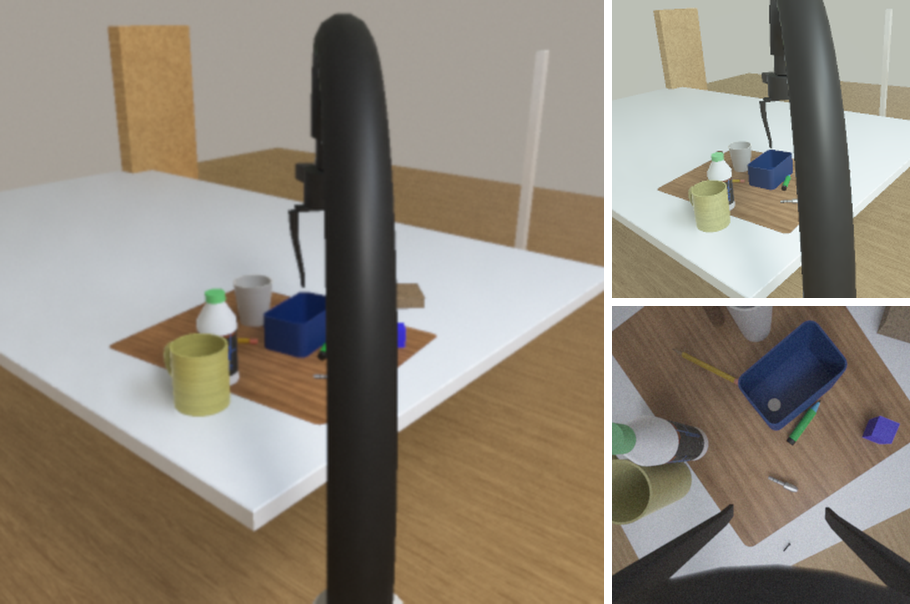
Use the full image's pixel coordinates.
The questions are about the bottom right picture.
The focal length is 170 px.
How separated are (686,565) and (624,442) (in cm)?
25.9

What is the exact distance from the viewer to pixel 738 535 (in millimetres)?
310

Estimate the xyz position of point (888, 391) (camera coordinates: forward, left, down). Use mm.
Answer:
(267, -212, -106)

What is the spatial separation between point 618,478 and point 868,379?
414 millimetres

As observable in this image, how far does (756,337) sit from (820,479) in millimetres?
255

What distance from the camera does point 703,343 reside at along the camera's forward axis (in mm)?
306

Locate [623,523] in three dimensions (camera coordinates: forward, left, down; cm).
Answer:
(23.3, 16.8, 8.5)

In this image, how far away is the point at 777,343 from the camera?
290 millimetres

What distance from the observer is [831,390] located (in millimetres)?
280

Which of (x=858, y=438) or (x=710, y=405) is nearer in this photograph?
(x=858, y=438)

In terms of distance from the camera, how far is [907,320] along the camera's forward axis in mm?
239

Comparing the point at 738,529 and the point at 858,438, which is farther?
the point at 738,529

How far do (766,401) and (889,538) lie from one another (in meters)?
1.15

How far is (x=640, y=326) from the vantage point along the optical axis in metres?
0.32

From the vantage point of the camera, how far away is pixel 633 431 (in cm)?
18.7

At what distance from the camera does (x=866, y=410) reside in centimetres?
27.3

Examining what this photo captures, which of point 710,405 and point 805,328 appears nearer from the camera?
point 805,328
